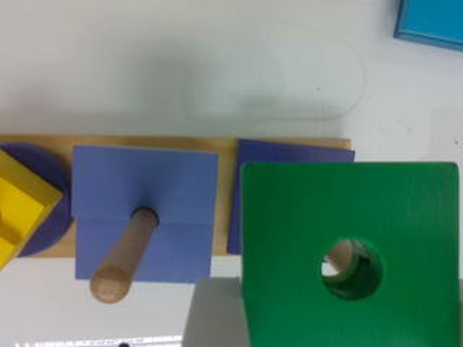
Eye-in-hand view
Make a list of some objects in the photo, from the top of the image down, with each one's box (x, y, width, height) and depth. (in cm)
1. blue square block: [395, 0, 68, 51], 30.2 cm
2. wooden peg board: [0, 136, 350, 121], 30.2 cm
3. blue square block: [227, 139, 127, 115], 29.2 cm
4. purple round block: [0, 142, 71, 115], 28.2 cm
5. blue square block: [72, 146, 146, 137], 23.6 cm
6. yellow block: [0, 150, 62, 119], 25.1 cm

